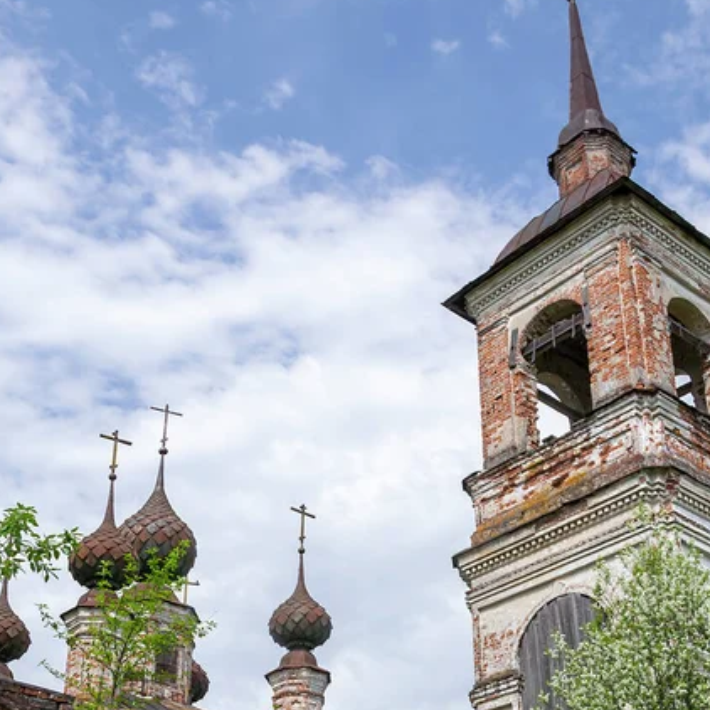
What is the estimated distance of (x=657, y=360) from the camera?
13.7 meters

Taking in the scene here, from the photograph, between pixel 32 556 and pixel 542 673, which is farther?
pixel 542 673

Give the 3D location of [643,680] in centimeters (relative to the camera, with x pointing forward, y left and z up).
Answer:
(944, -220, -248)

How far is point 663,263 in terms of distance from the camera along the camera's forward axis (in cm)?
1496

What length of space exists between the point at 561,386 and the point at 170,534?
36.6ft

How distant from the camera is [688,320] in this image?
15.5 m

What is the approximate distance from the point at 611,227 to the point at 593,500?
143 inches

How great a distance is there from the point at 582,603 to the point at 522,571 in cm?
97

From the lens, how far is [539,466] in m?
14.0

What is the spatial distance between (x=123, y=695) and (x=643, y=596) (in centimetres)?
675

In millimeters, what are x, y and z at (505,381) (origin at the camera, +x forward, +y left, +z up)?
(15302, -1847, -320)

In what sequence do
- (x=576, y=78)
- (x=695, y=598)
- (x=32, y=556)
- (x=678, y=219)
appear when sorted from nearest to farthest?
(x=32, y=556), (x=695, y=598), (x=678, y=219), (x=576, y=78)

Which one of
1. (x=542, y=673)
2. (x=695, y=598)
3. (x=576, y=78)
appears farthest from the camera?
(x=576, y=78)

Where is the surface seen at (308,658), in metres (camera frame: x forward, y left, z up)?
(26.33, 0.98, -6.41)

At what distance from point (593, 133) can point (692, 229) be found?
2.46m

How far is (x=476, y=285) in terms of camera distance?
1630 cm

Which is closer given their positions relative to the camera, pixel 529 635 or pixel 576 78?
pixel 529 635

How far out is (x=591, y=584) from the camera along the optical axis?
499 inches

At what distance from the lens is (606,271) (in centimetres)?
1462

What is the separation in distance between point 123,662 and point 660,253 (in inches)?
307

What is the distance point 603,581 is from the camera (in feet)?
37.4

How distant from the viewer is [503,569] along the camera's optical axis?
13.8 m

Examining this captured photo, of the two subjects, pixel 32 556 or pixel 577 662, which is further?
pixel 577 662
